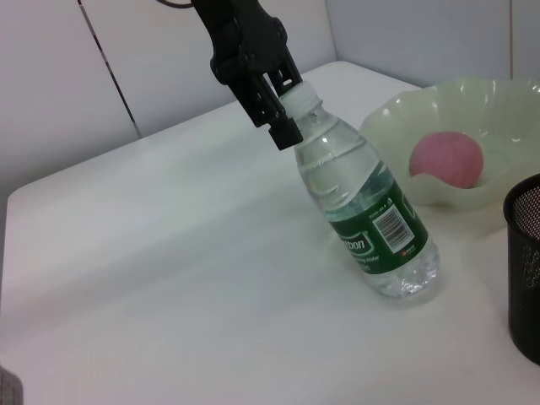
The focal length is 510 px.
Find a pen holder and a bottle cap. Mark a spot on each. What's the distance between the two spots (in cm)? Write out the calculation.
Pen holder: pixel (521, 202), depth ~ 32.9 cm
Bottle cap: pixel (300, 100), depth ~ 36.5 cm
Gap in the image plane ~ 15.7 cm
Depth gap = 36.5 - 32.9 = 3.6 cm
Distance = sqrt(gap in the image plane**2 + depth gap**2) = sqrt(15.7**2 + 3.6**2) = 16.1 cm
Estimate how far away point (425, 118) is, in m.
0.583
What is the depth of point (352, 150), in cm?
36.7
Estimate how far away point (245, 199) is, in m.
0.603
